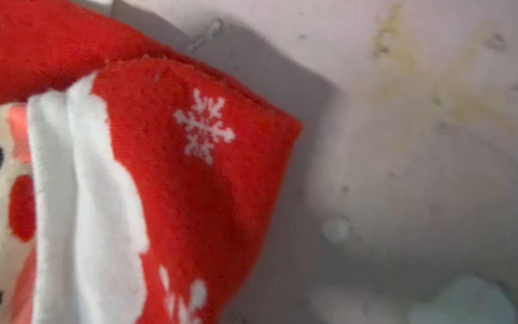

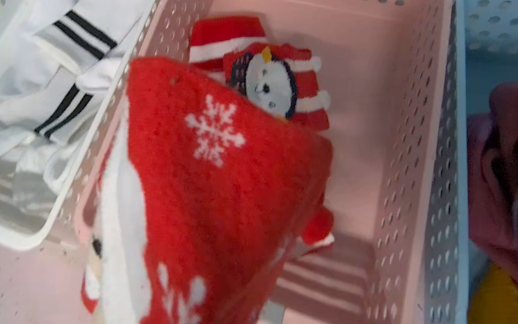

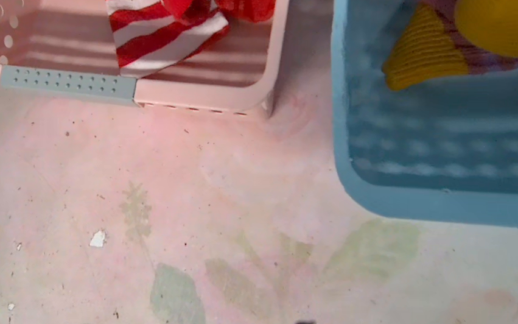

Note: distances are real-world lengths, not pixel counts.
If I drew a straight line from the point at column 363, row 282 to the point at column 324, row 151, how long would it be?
~7.0 cm
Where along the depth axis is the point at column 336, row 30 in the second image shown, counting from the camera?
It's about 41.8 cm away.
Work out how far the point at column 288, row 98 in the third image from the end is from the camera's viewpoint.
The depth is 10.9 cm.
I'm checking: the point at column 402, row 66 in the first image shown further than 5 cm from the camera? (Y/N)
Y.
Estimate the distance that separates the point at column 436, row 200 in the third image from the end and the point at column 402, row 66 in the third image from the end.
The distance is about 2.9 cm.
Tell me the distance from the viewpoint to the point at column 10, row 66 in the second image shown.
Estimated at 37.4 cm.
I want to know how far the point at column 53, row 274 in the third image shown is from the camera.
The depth is 26.5 cm.
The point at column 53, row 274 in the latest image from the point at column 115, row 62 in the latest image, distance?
I get 14.3 cm.
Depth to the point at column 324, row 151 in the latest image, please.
It's 26.3 cm away.
